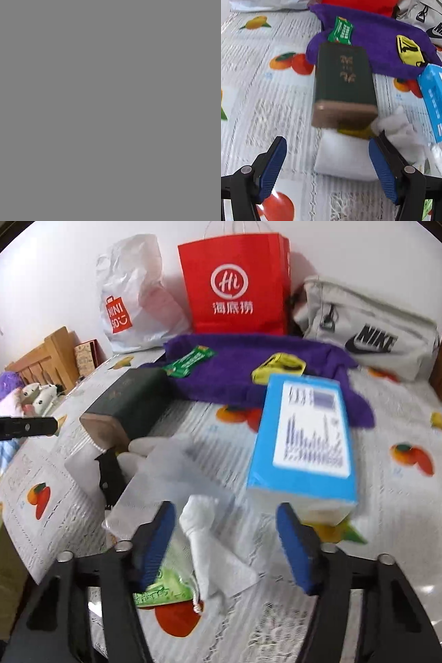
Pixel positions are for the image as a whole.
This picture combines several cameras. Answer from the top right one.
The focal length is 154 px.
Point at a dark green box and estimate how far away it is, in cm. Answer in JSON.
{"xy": [342, 81], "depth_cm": 19.0}
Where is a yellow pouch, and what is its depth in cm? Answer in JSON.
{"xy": [408, 50], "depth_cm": 32.9}
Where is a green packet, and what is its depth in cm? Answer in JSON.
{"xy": [340, 33], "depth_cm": 32.4}
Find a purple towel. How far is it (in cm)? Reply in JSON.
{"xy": [380, 43], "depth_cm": 35.1}
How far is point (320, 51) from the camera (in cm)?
21.7
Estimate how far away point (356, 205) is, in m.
0.167
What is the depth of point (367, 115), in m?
0.183
